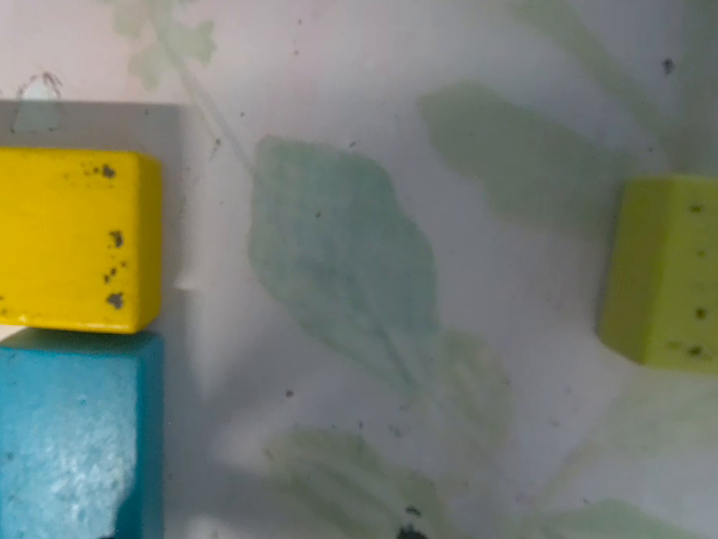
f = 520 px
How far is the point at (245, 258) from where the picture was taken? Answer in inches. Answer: Roughly 3.9 in.
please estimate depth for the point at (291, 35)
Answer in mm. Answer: 94 mm.
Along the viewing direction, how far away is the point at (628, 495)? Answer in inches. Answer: Roughly 4.5 in from the viewpoint.
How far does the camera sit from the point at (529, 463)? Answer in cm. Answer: About 11.2 cm.
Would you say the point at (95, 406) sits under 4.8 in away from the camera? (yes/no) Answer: Yes
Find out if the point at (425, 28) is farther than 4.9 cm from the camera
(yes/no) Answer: Yes
